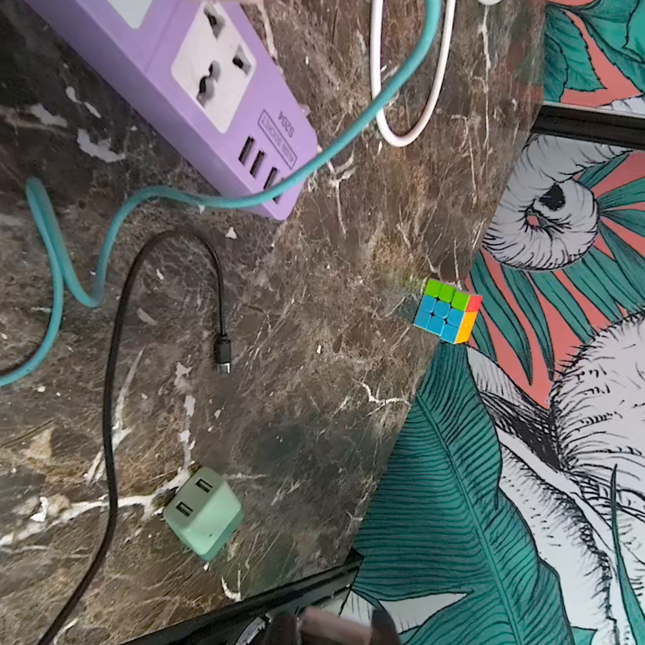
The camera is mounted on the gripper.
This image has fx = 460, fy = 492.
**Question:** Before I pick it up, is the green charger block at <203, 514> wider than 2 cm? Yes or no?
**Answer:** yes

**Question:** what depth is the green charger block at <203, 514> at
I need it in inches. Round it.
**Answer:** The green charger block at <203, 514> is at a depth of 12 in.

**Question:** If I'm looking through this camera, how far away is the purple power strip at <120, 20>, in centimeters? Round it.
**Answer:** From the lens, the purple power strip at <120, 20> is about 15 cm away.

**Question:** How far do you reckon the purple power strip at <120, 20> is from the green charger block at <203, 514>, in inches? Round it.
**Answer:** A string stretched from the purple power strip at <120, 20> to the green charger block at <203, 514> would measure 9 in.

